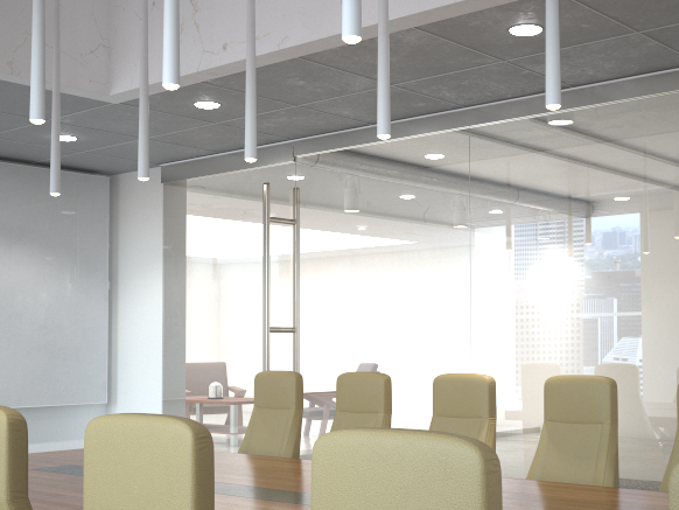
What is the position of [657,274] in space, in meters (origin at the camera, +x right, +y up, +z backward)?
(2.24, -0.14, -7.18)

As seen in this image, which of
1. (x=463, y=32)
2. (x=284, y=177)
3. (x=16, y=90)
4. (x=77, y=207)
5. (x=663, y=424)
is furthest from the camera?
(x=77, y=207)

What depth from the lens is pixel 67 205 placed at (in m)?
11.2

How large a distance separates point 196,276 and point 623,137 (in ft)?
16.0

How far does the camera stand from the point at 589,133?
7.63m

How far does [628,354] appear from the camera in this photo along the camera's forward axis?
7.29 metres

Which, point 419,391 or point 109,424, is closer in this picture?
point 109,424

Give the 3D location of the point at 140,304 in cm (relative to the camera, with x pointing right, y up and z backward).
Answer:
(-214, -53, -1132)

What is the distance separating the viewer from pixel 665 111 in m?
7.22

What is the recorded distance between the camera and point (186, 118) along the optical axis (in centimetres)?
890

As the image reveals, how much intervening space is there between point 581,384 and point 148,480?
11.7ft

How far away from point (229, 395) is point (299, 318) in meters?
1.22

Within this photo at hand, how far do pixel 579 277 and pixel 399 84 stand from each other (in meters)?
1.95

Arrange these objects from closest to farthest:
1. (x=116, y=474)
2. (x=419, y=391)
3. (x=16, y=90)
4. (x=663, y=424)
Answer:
(x=116, y=474) → (x=663, y=424) → (x=16, y=90) → (x=419, y=391)

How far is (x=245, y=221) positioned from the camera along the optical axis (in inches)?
401

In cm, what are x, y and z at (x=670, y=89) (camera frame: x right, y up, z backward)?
(232, 116, -718)

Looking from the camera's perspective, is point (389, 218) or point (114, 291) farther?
point (114, 291)

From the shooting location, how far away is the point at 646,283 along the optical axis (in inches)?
284

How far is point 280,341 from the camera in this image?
384 inches

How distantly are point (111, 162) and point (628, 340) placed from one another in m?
6.02

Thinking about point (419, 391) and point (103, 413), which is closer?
point (419, 391)

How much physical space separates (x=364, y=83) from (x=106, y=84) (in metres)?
1.99

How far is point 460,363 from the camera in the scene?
8.30m
